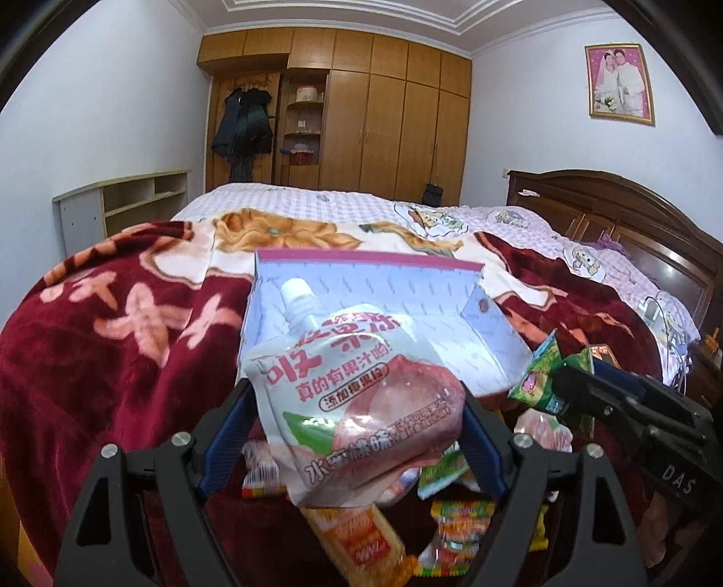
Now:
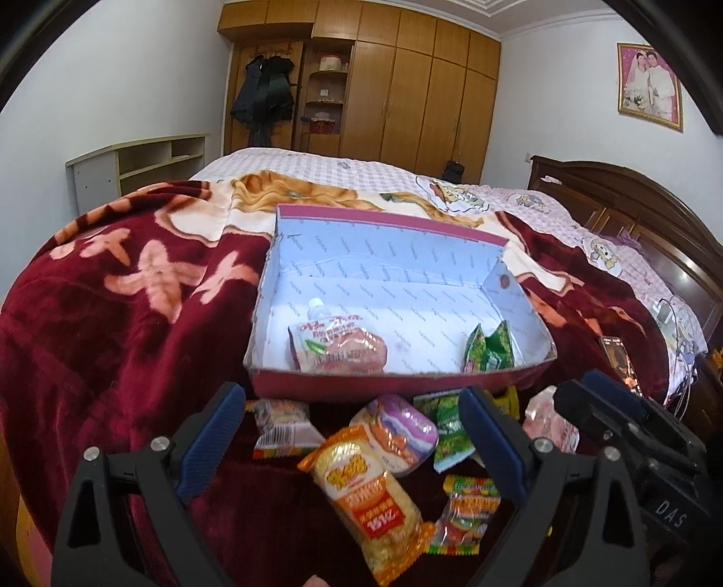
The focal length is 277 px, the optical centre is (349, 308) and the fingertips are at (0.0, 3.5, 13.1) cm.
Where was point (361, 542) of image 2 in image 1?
[347, 574]
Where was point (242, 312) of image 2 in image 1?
[227, 357]
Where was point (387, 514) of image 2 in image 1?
[375, 545]
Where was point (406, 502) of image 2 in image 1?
[391, 534]
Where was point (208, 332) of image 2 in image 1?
[196, 375]
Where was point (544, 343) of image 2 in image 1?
[527, 361]
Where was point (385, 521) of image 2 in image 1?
[372, 552]
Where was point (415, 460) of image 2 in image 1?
[401, 489]
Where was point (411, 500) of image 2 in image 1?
[395, 533]
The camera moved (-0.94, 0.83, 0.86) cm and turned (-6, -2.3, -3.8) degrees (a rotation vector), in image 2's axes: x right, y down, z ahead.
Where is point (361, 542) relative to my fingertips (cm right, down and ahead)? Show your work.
Match in image 1: (347, 574)
Lens distortion: too large to triangulate
Depth ≈ 11.6 cm
Right of the camera ≈ 0.7 cm
Down from the camera ≈ 13.4 cm
From the fingertips = (right, down, depth) - fingertips = (0.7, 13.4, 11.6) - (0.0, 3.5, 13.1) = (0.7, 9.9, -1.5) cm
Between the fingers? no
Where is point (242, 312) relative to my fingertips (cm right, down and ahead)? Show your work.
Match in image 1: (227, 357)
Lens distortion: small
With the camera's turn undone = (227, 357) rotated by (6, 2.3, 3.8) degrees = (239, 319)
Disparity in y = 319 - 312 = 7 px, too small to triangulate
Depth ≈ 24.8 cm
Right of the camera ≈ -10.1 cm
Down from the camera ≈ 0.4 cm
From the fingertips = (right, down, depth) - fingertips = (-10.1, 0.4, 24.8) - (0.0, 3.5, 13.1) = (-10.1, -3.1, 11.7) cm
Between the fingers? no
